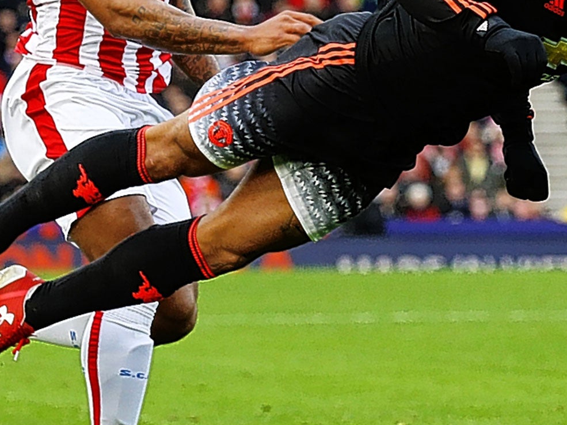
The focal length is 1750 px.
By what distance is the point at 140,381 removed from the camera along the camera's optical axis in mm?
5807

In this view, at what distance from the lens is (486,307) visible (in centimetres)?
1562

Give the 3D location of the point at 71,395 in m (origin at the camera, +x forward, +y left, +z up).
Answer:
(9.88, 1.19, -1.02)

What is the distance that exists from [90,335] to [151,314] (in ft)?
0.70

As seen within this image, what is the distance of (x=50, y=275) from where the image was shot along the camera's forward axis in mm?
18627

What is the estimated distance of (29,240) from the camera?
1930 cm

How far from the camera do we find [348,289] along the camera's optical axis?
17.8m

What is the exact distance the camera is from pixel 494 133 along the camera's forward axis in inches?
886

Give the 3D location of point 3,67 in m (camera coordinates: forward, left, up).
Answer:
(21.76, 3.48, 1.81)

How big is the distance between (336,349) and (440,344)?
0.78 metres

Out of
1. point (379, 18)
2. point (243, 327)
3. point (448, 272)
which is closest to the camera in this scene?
point (379, 18)

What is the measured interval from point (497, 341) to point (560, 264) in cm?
827

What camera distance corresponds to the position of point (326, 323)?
14.3m

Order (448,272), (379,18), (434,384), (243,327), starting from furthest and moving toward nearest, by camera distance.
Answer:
1. (448,272)
2. (243,327)
3. (434,384)
4. (379,18)

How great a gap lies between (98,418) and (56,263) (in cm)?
1374

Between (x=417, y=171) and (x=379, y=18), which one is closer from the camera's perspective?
(x=379, y=18)

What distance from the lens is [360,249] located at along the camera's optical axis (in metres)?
20.7

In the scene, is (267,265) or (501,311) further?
(267,265)

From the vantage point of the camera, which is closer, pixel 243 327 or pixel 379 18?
pixel 379 18

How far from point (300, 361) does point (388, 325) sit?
8.42 ft

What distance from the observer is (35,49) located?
620cm

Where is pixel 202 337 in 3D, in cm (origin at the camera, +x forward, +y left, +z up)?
(1332, 61, -94)

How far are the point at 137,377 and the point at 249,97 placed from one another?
3.34 feet
